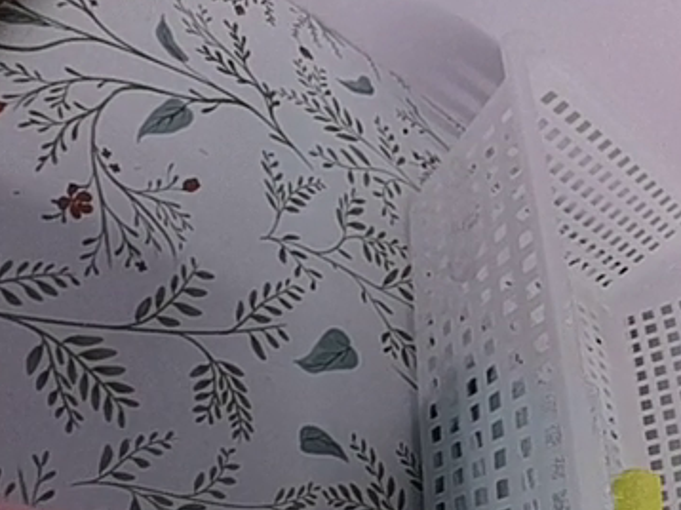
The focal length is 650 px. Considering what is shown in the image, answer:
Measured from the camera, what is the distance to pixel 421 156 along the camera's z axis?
1.207 ft

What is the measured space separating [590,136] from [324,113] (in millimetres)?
140

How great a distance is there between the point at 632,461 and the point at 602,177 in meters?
0.18

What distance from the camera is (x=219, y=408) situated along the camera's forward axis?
0.22 meters

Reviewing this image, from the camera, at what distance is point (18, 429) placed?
17.2cm

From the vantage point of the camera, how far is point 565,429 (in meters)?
0.17

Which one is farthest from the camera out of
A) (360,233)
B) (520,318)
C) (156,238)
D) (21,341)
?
(360,233)

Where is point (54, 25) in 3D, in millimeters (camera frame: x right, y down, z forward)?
(-119, -93, 239)

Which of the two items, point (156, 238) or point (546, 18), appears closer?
point (156, 238)

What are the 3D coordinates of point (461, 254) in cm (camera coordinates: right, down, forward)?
(5.0, 0.0, 26.4)

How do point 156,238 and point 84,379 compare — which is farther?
point 156,238

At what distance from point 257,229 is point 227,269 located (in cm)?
2.6

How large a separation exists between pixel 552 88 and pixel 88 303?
0.23m

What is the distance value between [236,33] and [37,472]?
8.81 inches

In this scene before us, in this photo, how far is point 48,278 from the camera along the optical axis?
198 mm

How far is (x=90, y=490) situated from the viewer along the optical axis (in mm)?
178

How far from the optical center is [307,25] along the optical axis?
0.35 meters

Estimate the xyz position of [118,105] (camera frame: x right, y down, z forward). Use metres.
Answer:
(-0.089, -0.059, 0.246)

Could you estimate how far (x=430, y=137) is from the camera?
0.39 metres

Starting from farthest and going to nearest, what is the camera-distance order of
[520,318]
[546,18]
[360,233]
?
[546,18]
[360,233]
[520,318]

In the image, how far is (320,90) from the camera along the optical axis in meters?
0.33

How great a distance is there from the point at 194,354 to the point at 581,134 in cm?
22.5

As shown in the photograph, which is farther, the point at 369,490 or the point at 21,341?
the point at 369,490
